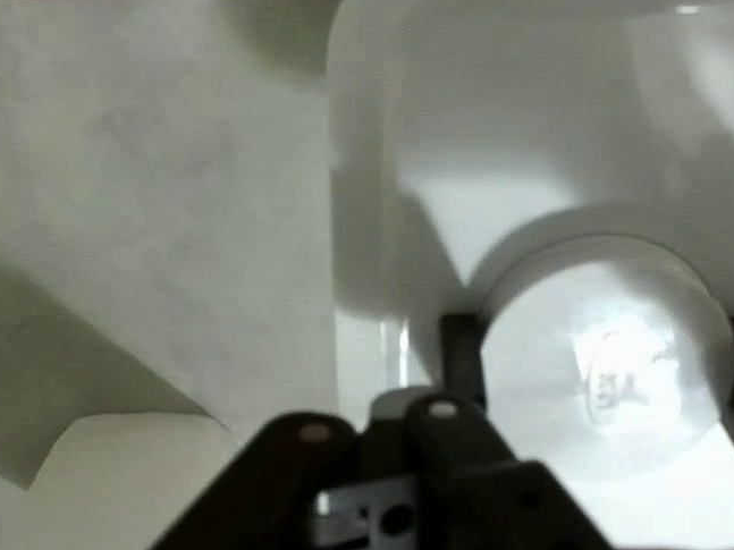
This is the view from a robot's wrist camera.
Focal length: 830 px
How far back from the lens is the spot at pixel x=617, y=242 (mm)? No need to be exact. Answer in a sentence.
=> The spot at pixel x=617, y=242 sits about 149 mm away.
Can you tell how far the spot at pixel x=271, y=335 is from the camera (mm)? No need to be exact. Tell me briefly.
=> 406 mm from the camera.
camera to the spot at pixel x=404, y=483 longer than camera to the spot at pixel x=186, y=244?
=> no
